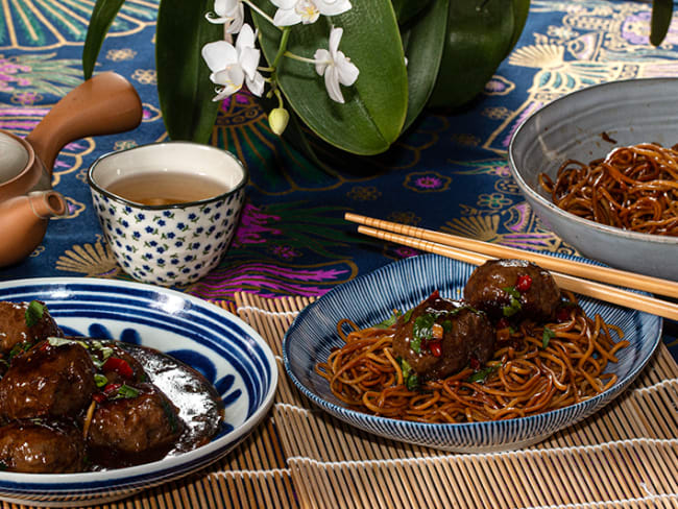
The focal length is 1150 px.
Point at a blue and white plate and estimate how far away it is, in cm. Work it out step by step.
Pixel: (411, 292)
Edges: (286, 336), (630, 380)
Size in the image = √((630 - 286)² + (380 - 336)²) = 347 px
Real size ≈ 19.6 cm
Distance from the camera = focal length · real size / size in the image = 1150 · 19.6 / 347 = 65.0 cm
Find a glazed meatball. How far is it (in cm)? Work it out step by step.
Pixel: (443, 337)
Edges: (393, 339), (494, 335)
Size in the image = √((494 - 393)² + (339 - 335)²) = 101 px
Real size ≈ 5.4 cm
Distance from the camera = focal length · real size / size in the image = 1150 · 5.4 / 101 = 61.5 cm
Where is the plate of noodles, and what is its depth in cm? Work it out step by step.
Pixel: (483, 370)
Edges: (283, 352), (646, 361)
Size in the image = √((646 - 283)² + (361 - 352)²) = 363 px
Real size ≈ 20.1 cm
Distance from the camera = focal length · real size / size in the image = 1150 · 20.1 / 363 = 63.7 cm
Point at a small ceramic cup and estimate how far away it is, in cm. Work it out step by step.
Pixel: (173, 223)
Edges: (98, 217), (242, 202)
Size in the image = √((242 - 98)² + (217 - 202)²) = 145 px
Real size ≈ 9.0 cm
Distance from the camera = focal length · real size / size in the image = 1150 · 9.0 / 145 = 71.4 cm
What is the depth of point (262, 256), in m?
0.773
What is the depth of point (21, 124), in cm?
90.2
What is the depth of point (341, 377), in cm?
64.3
